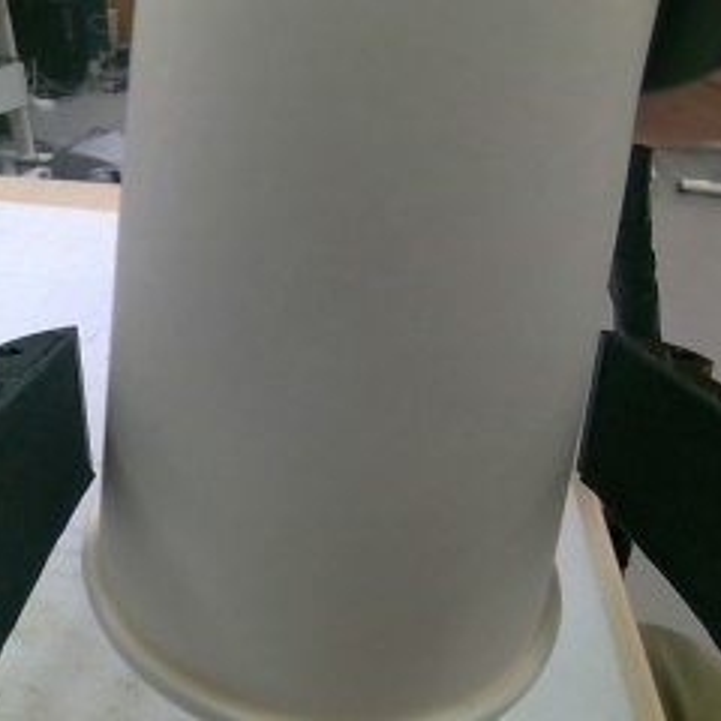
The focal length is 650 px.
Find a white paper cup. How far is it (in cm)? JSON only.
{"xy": [346, 346], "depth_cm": 6.9}
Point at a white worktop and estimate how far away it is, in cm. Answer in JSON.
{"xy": [1, 271], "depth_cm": 42.0}
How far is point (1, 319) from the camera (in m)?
0.367
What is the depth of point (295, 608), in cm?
7.8
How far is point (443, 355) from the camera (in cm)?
7.0
